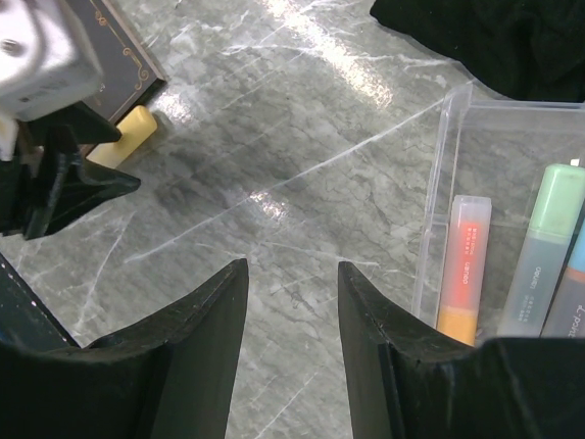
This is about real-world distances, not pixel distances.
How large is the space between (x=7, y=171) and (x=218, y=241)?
16.0 cm

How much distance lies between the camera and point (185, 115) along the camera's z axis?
0.33 m

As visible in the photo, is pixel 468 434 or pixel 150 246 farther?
pixel 150 246

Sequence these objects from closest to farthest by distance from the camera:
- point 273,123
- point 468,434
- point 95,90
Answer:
point 468,434 < point 95,90 < point 273,123

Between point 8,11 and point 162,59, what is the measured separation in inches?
7.53

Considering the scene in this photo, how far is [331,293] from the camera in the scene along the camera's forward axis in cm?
30.7

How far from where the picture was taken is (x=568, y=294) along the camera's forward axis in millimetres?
233

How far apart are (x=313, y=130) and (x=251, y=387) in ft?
0.71

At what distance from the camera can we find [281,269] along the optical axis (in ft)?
1.04

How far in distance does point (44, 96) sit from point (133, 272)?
0.720 feet

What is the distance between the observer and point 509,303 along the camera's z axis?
0.25 meters

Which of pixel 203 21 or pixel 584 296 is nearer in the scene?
pixel 584 296

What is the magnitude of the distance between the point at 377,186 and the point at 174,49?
0.20 metres

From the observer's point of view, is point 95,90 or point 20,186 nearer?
point 95,90

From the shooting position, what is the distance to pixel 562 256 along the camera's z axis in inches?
9.09

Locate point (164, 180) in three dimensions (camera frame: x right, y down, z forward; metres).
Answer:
(-0.108, -0.033, 0.343)

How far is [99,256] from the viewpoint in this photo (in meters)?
0.37

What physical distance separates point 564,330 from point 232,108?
0.28m

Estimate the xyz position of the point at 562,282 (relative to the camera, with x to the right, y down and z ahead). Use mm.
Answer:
(163, 38, 236)

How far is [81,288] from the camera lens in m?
0.39

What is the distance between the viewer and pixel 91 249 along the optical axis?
0.38 metres

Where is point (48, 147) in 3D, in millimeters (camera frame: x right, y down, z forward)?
(-124, -36, 205)

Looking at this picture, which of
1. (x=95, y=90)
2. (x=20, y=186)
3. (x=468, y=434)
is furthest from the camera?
(x=20, y=186)
